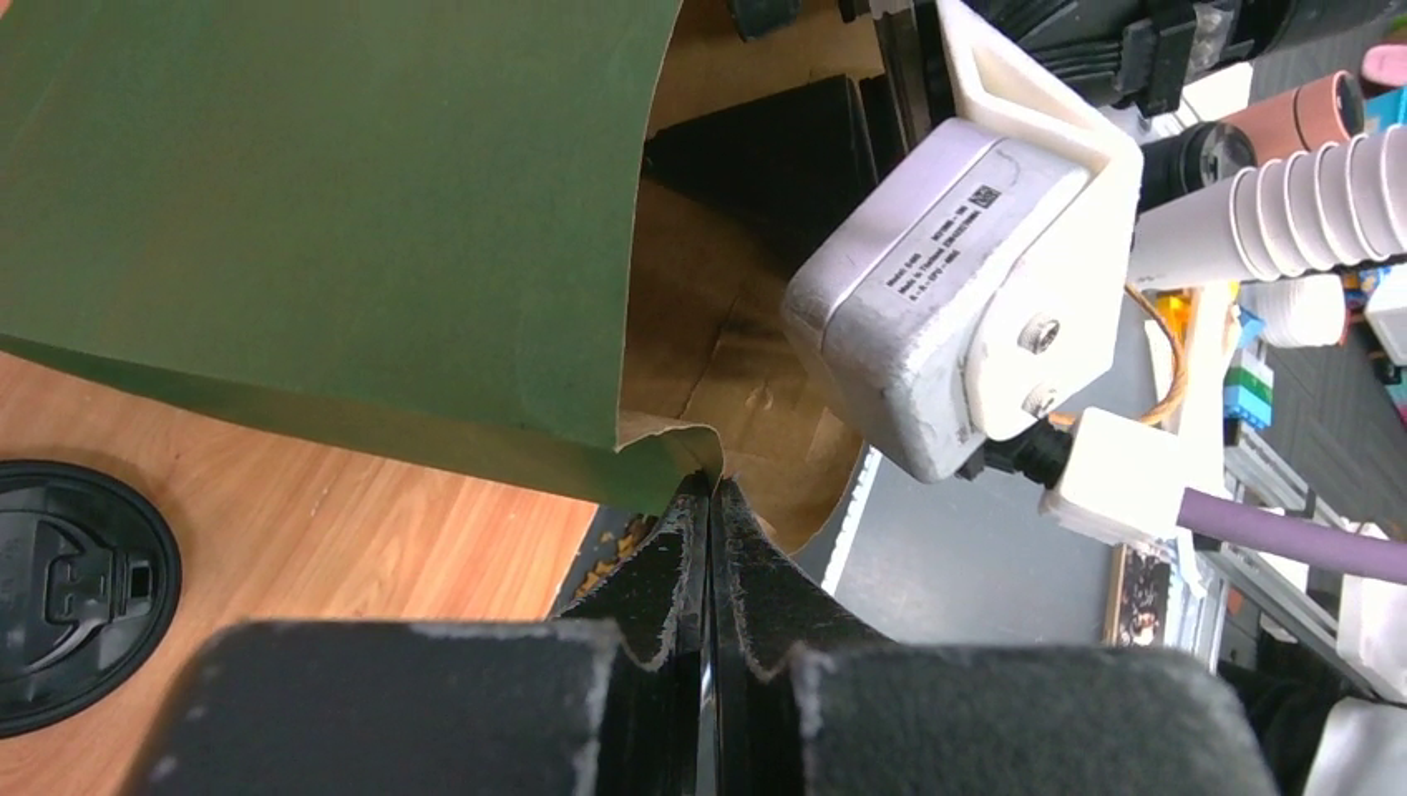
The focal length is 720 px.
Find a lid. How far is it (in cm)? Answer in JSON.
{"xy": [90, 556], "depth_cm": 25.6}
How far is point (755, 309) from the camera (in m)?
0.220
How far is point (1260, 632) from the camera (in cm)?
85.5
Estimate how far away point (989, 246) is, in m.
0.094
